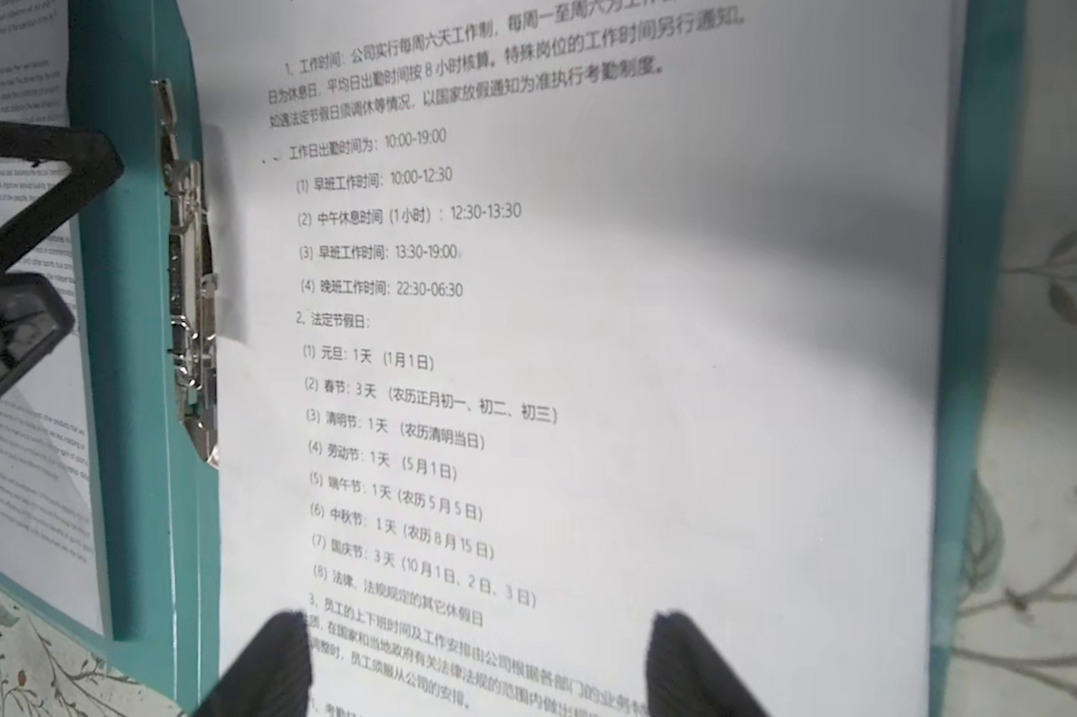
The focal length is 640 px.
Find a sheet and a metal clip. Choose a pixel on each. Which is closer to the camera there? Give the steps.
Sheet: pixel (567, 3), depth ≈ 15.2 cm
Metal clip: pixel (193, 268), depth ≈ 20.9 cm
Comparison: 15.2 < 20.9
Closer to the camera: sheet
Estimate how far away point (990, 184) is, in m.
0.116
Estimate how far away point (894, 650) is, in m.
0.130
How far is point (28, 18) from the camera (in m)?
0.285
